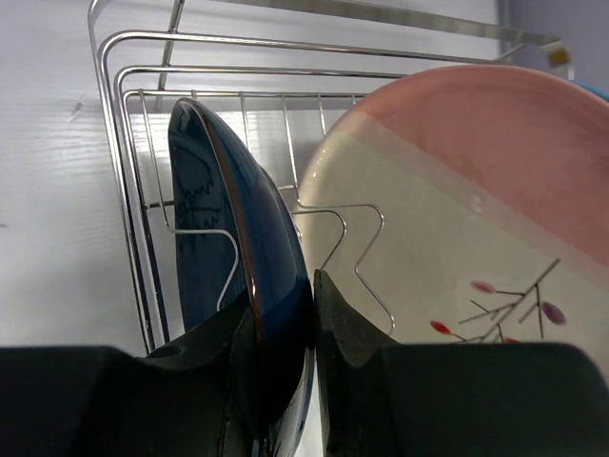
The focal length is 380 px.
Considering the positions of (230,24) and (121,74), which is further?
(230,24)

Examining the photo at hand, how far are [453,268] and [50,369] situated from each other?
21.1 cm

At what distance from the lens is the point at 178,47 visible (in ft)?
0.816

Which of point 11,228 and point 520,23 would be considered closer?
point 11,228

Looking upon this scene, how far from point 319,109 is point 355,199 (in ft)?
0.341

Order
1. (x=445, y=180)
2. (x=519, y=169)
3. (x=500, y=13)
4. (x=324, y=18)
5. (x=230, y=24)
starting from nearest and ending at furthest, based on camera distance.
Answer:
(x=519, y=169) → (x=445, y=180) → (x=230, y=24) → (x=324, y=18) → (x=500, y=13)

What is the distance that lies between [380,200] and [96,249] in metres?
0.176

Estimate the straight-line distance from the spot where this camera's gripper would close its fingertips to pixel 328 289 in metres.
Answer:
0.031

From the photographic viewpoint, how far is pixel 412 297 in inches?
9.05

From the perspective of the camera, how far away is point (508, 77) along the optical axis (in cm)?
18.2

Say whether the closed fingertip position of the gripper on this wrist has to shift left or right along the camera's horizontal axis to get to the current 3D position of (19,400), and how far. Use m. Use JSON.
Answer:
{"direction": "left", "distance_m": 0.019}

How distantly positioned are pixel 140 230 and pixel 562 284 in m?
0.241

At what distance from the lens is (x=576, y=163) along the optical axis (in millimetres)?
173

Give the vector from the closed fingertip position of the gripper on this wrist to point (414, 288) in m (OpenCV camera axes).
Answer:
(0.071, 0.015, 0.079)

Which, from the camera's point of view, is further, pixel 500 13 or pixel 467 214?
pixel 500 13

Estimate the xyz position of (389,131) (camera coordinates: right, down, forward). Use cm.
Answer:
(4.9, -5.9, 22.1)

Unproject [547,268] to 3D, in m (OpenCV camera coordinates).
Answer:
(0.121, 0.018, 0.187)

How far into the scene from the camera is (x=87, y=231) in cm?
22.5

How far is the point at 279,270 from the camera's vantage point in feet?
0.383

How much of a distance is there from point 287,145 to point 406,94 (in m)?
0.109

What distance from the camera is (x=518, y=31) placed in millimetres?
241

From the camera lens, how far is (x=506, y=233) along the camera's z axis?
196mm

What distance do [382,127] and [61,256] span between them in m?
0.204

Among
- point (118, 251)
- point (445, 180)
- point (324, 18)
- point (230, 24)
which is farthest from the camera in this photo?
point (324, 18)

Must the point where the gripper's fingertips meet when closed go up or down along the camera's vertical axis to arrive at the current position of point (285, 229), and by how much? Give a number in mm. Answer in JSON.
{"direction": "up", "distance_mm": 20}

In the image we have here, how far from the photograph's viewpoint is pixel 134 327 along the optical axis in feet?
0.787

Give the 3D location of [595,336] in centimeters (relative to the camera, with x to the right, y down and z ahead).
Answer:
(14.0, 5.1, 18.0)
